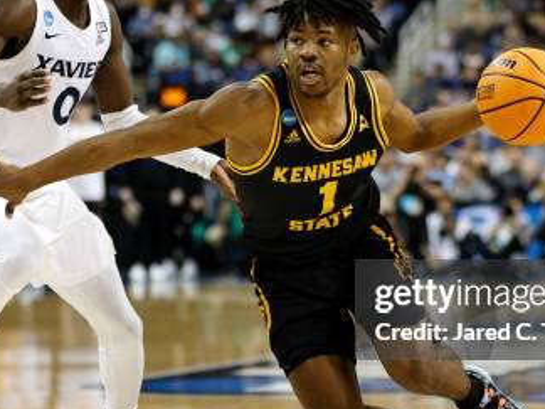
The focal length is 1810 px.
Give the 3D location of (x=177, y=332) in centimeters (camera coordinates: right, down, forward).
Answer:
(-75, 101, 1425)

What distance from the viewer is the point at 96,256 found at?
6822 millimetres

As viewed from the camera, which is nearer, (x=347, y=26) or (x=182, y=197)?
(x=347, y=26)

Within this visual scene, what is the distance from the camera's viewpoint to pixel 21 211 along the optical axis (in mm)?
6804

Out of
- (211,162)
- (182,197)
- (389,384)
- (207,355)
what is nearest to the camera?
(211,162)

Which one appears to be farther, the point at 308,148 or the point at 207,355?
the point at 207,355

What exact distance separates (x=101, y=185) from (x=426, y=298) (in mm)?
11823

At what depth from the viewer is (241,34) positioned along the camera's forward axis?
82.1 feet

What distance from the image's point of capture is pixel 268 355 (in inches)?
486

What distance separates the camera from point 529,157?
67.2ft

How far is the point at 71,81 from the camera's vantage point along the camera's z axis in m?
6.92

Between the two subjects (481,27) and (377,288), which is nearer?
(377,288)

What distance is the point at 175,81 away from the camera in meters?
23.3

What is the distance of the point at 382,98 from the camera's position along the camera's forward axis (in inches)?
255

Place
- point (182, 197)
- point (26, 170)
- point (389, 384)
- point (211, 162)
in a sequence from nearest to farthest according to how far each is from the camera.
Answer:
point (26, 170)
point (211, 162)
point (389, 384)
point (182, 197)

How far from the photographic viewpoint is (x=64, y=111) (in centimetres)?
695

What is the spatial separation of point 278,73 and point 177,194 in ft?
49.3

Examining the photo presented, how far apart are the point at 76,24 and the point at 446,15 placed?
1934cm

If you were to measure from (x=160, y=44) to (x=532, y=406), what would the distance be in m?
15.4

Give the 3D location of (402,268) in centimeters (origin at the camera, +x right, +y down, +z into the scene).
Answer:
(47, 23, 648)

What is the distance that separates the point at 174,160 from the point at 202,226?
14.8 meters

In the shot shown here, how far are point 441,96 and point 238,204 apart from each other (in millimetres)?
15947

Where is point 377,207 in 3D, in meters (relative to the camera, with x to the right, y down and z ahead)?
(0.39, 0.01, 6.65)
